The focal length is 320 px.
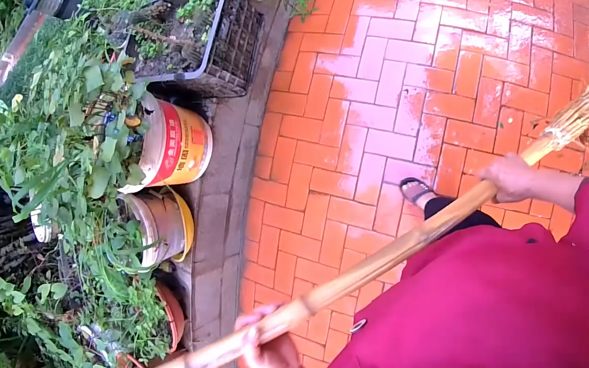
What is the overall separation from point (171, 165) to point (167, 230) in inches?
9.17

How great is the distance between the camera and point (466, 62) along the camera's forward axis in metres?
1.03

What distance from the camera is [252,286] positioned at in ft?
4.78

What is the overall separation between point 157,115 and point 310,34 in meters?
0.80

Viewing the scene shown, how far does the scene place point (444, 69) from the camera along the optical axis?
1068 mm

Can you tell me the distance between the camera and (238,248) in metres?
1.45

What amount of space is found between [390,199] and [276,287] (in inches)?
25.80

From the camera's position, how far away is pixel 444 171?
3.508ft

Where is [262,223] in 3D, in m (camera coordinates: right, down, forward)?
(-0.147, 0.178, 1.421)

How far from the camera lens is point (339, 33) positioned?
4.088 ft

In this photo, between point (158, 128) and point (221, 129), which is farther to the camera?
point (221, 129)

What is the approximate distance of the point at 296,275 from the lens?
133.7cm

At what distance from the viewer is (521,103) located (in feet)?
3.06

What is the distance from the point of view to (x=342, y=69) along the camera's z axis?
1.25 metres

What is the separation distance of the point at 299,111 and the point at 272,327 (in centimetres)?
107.3

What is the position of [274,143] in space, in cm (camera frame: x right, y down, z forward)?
(-9.3, -17.7, 138.3)

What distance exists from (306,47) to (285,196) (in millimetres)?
660

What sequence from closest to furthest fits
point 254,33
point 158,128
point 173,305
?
point 158,128, point 254,33, point 173,305

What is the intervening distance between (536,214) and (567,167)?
0.23 m

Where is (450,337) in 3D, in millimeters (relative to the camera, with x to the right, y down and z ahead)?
(102, 110, 182)

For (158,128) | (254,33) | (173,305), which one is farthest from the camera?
(173,305)

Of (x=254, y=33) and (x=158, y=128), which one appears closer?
(x=158, y=128)
